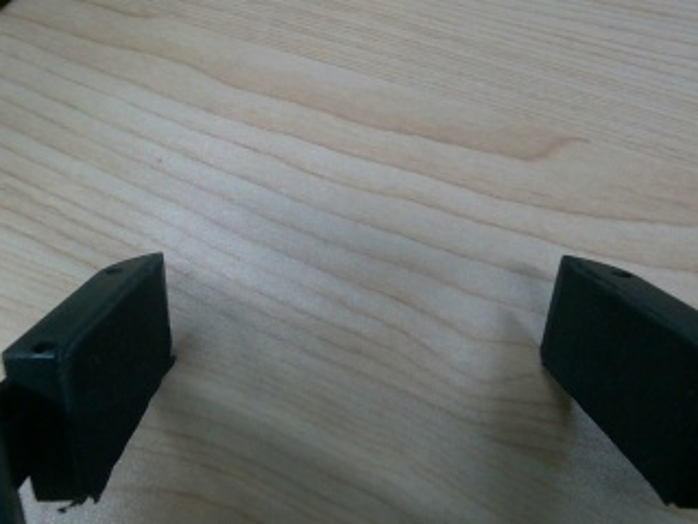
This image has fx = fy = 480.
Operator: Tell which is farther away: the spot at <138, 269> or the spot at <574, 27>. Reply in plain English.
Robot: My answer is the spot at <574, 27>.
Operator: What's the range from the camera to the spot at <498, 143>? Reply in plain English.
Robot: The camera is 131 millimeters from the spot at <498, 143>.
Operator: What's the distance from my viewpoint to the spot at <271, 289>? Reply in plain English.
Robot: 107 millimeters, roughly.
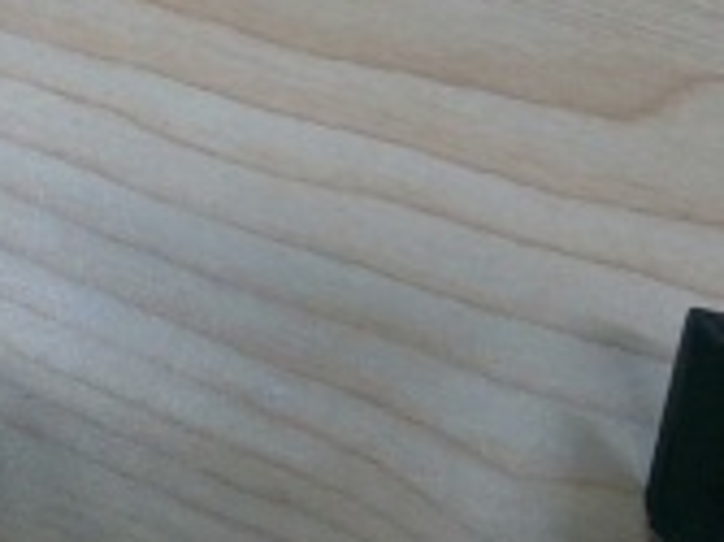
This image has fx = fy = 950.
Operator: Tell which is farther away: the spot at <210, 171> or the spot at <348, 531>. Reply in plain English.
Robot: My answer is the spot at <210, 171>.
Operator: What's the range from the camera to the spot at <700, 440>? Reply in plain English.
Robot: The camera is 89 millimeters from the spot at <700, 440>.
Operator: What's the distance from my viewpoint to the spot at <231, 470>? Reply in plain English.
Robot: 101 millimeters, roughly.
